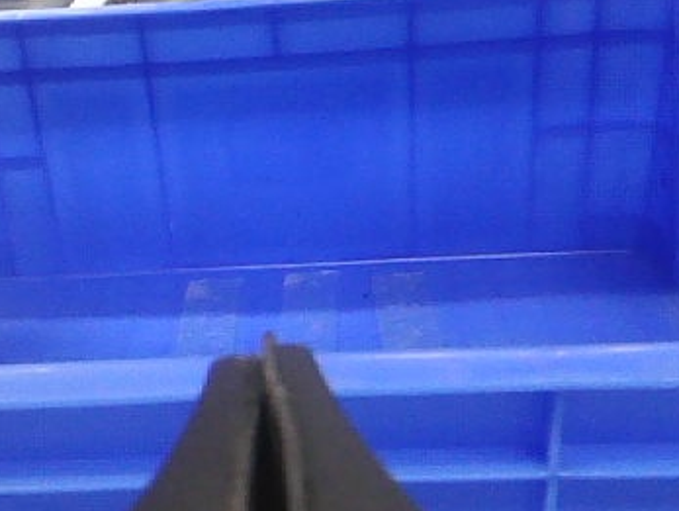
Find how much deeper point x=550, y=194 is than point x=255, y=445 in this image. -> About 45.0 centimeters
Find how much deeper point x=143, y=228 is than point x=143, y=443 in this image. -> About 31.6 centimeters
Find how much deeper point x=294, y=186 is than point x=411, y=363 in this image. -> About 31.2 centimeters
If you measured straight from point x=411, y=363 to point x=550, y=194 with a ruler, what would you get? -> About 34.2 centimeters
What's the depth to point x=44, y=40? -> About 48.6 centimeters
